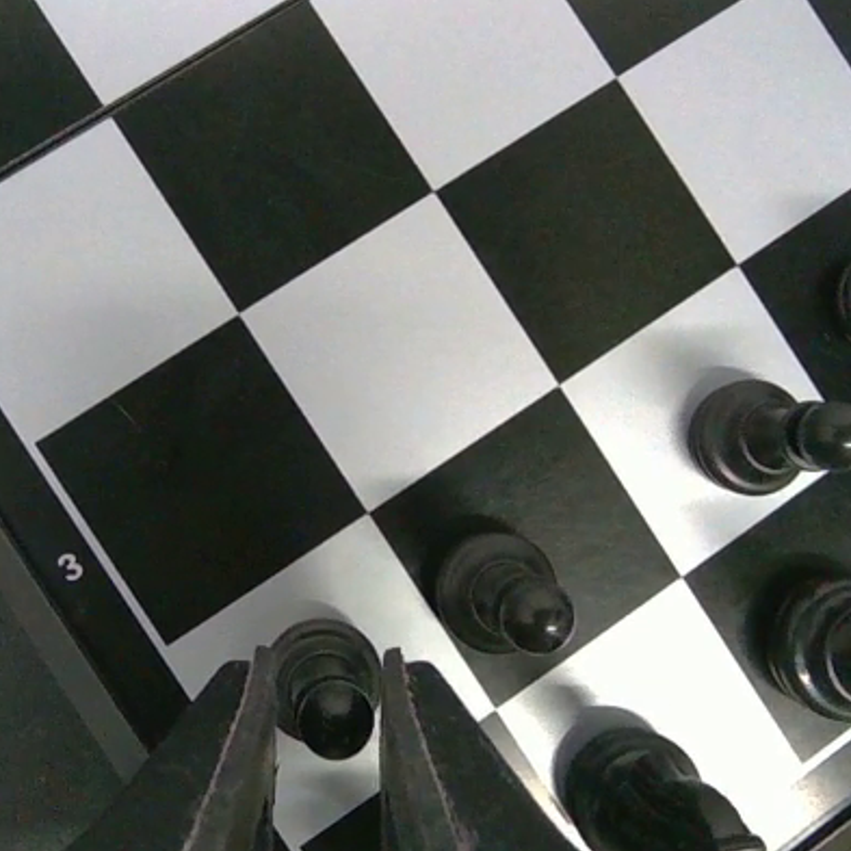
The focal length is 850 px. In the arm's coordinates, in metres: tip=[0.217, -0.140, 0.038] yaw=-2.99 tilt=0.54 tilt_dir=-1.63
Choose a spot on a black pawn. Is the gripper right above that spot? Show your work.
Black pawn: at (325, 655)
Where the gripper would land: (325, 693)
Gap right in the picture ≈ 0.001 m
Gap up in the picture ≈ 0.004 m
Picture right, in the arm's axes = (cos(yaw), sin(yaw)) = (cos(-2.99), sin(-2.99)) = (-0.989, -0.151)
Picture up, in the arm's axes = (-sin(yaw), cos(yaw)) = (0.151, -0.989)
Move = gap right × picture right + gap up × picture up = 0.001 × (-0.989, -0.151) + 0.004 × (0.151, -0.989) = (0.000, -0.004) m
New position = tip + move = (0.217, -0.140) + (0.000, -0.004) = (0.217, -0.144) m
Length of the move = √(0.000² + (-0.004)²) = 0.004 m
Lined up (within 0.02 m)? 0.004 < 0.02, so yes
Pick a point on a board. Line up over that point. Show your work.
Board: at (172, 278)
Where the gripper would land: (325, 693)
Gap right in the picture ≈ -0.019 m
Gap up in the picture ≈ 0.053 m
Picture right, in the arm's axes = (cos(yaw), sin(yaw)) = (cos(-2.99), sin(-2.99)) = (-0.989, -0.151)
Picture up, in the arm's axes = (-sin(yaw), cos(yaw)) = (0.151, -0.989)
Move = gap right × picture right + gap up × picture up = -0.019 × (-0.989, -0.151) + 0.053 × (0.151, -0.989) = (0.027, -0.050) m
New position = tip + move = (0.217, -0.140) + (0.027, -0.050) = (0.244, -0.190) m
Length of the move = √(0.027² + (-0.050)²) = 0.057 m
Lined up before the move (within 0.02 m)? 0.057 ≥ 0.02, so no
